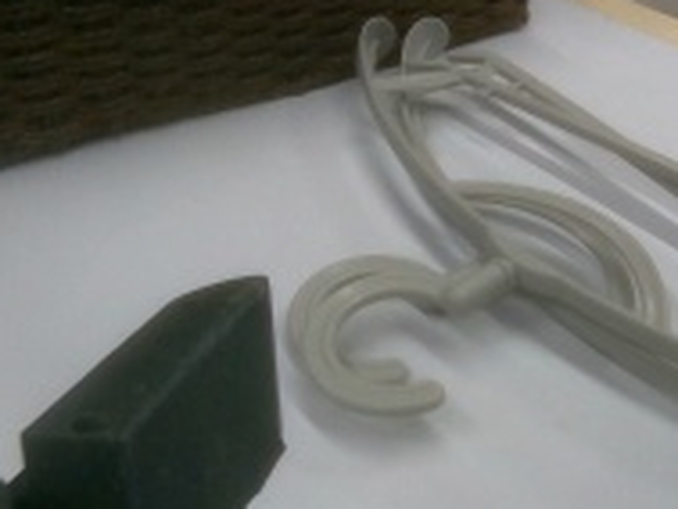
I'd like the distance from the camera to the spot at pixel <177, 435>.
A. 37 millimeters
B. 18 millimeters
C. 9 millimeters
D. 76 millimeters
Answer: D.
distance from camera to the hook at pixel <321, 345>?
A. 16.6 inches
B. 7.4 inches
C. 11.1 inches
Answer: C.
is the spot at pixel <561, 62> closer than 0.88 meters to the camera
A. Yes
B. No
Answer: A.
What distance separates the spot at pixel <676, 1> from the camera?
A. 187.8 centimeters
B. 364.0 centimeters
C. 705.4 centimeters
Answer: A.
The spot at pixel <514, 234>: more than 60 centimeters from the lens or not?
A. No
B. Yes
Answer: A.
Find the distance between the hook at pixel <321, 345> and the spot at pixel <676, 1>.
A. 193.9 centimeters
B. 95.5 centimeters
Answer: A.
